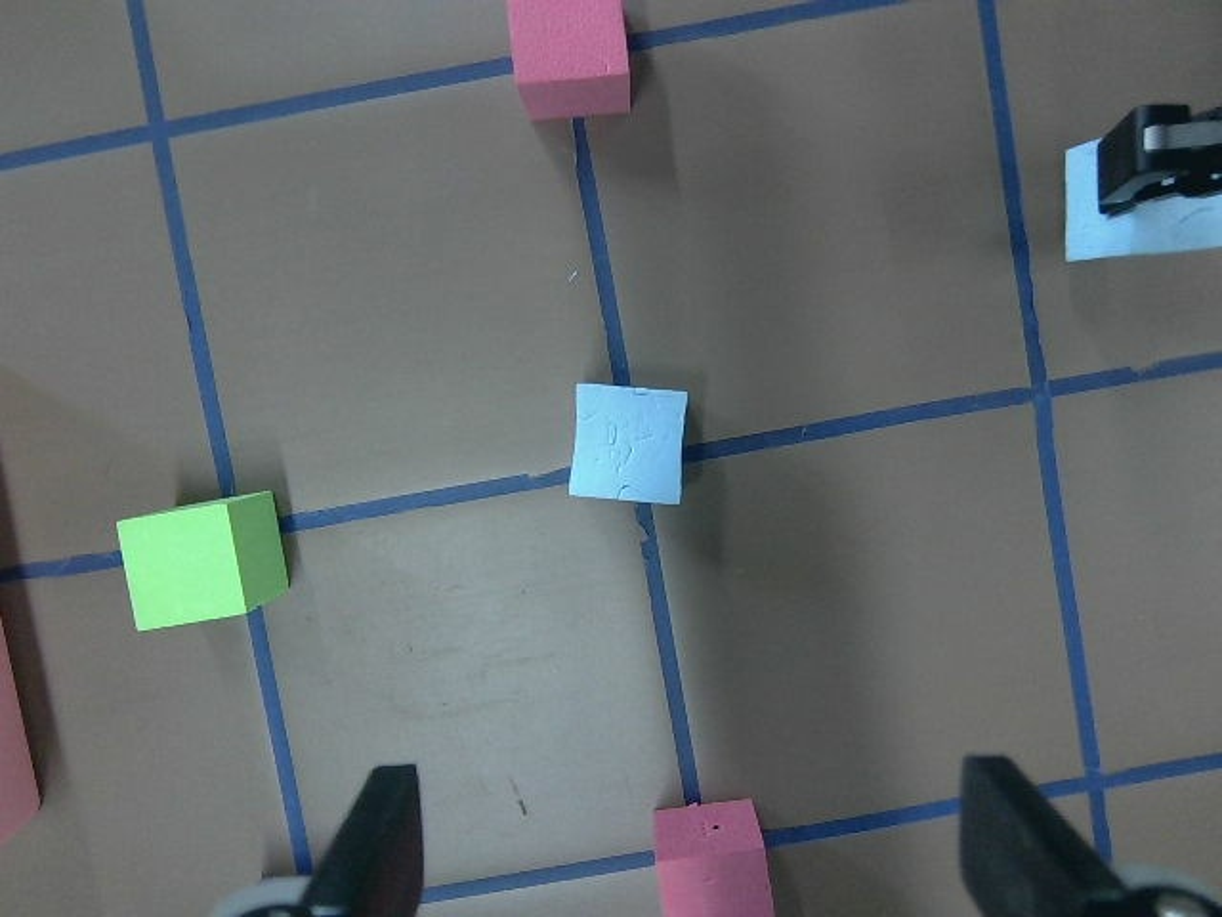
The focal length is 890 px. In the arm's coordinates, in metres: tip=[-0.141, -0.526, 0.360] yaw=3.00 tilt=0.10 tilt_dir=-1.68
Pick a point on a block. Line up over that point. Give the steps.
Block: pixel (205, 562)
Spot straight below the gripper: (645, 548)
Error right in the image ≈ -0.235 m
Error up in the image ≈ 0.004 m
Image right, in the arm's axes = (cos(yaw), sin(yaw)) = (cos(3.00), sin(3.00)) = (-0.990, 0.141)
Image up, in the arm's axes = (-sin(yaw), cos(yaw)) = (-0.141, -0.990)
Move = error right × image right + error up × image up = -0.235 × (-0.990, 0.141) + 0.004 × (-0.141, -0.990) = (0.232, -0.037) m
New position = tip + move = (-0.141, -0.526) + (0.232, -0.037) = (0.091, -0.563) m
Distance to move = √(0.232² + (-0.037)²) = 0.235 m
Lined up before the move (within 0.02 m)? 0.235 ≥ 0.02, so no
